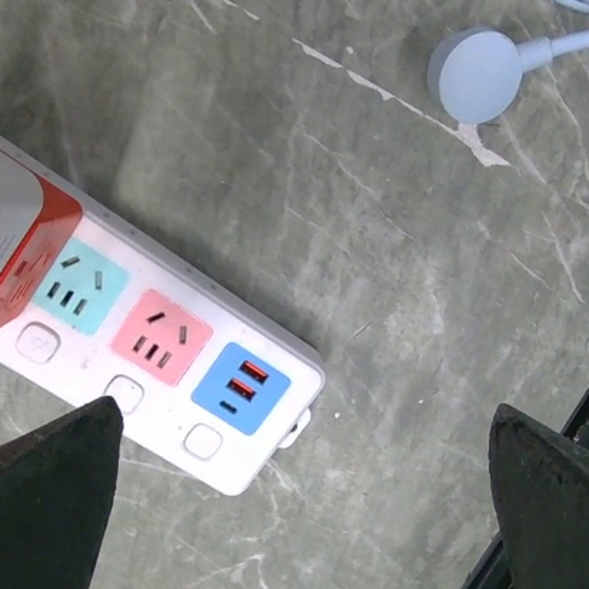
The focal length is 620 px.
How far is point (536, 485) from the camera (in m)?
0.113
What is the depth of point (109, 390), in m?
0.274
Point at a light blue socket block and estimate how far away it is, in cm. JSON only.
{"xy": [93, 279], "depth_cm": 26.0}
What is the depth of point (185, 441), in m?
0.284
